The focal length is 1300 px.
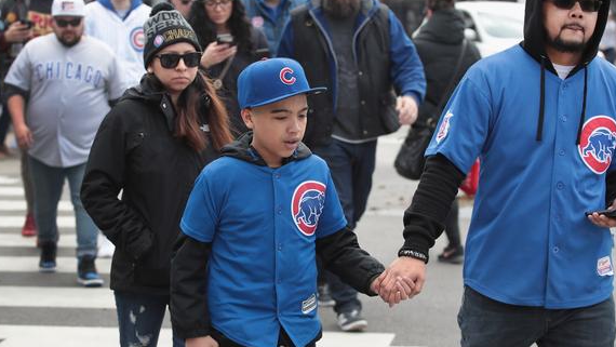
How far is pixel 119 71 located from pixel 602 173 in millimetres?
4930

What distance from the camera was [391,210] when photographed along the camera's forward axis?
38.6 feet

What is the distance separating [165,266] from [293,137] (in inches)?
41.2

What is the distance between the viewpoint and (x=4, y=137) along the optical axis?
16492mm

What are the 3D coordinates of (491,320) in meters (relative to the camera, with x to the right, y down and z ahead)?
(0.59, 0.47, 4.17)

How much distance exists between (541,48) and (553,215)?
541 millimetres

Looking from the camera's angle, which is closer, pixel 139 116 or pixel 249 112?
pixel 249 112

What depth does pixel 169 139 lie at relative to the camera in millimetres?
5006

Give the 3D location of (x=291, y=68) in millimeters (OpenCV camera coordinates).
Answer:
(-53, -330, 4083)

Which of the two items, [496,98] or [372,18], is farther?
[372,18]

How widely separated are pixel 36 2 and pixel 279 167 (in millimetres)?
6835

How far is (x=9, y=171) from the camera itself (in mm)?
15372

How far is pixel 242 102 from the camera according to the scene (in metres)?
4.15

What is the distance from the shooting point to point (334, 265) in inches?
169

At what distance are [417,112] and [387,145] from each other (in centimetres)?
912

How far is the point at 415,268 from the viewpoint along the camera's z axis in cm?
408

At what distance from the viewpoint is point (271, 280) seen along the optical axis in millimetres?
4091

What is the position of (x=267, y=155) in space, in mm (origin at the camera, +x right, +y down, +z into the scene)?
(-129, -59, 4134)

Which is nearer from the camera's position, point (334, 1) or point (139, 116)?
point (139, 116)

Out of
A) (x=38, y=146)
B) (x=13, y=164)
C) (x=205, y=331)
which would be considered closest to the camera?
(x=205, y=331)

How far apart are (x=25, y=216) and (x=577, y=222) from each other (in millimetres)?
8545

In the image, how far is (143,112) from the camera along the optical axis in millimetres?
5007

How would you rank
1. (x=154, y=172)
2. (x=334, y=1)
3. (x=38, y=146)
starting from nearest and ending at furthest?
(x=154, y=172)
(x=334, y=1)
(x=38, y=146)
